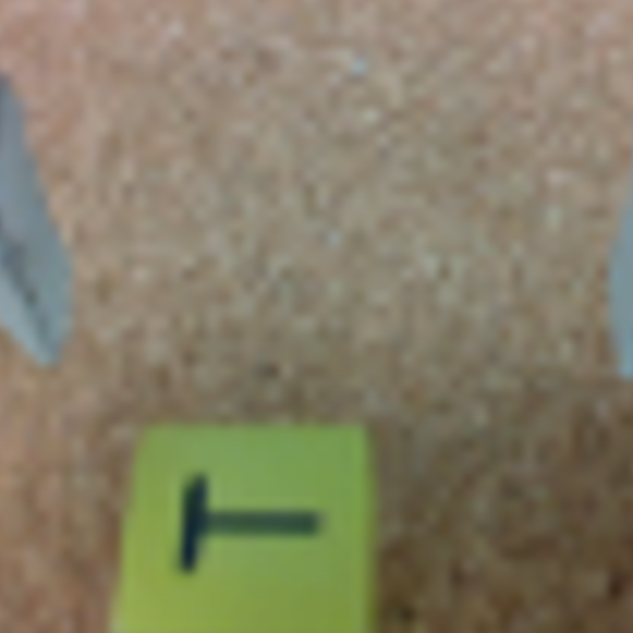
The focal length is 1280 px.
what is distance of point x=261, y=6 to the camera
~0.300 metres
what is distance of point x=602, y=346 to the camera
~0.239 metres
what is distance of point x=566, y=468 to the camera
~0.226 metres
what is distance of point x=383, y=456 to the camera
~0.230 metres
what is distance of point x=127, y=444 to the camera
~0.236 metres
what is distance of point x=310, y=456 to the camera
~0.192 metres
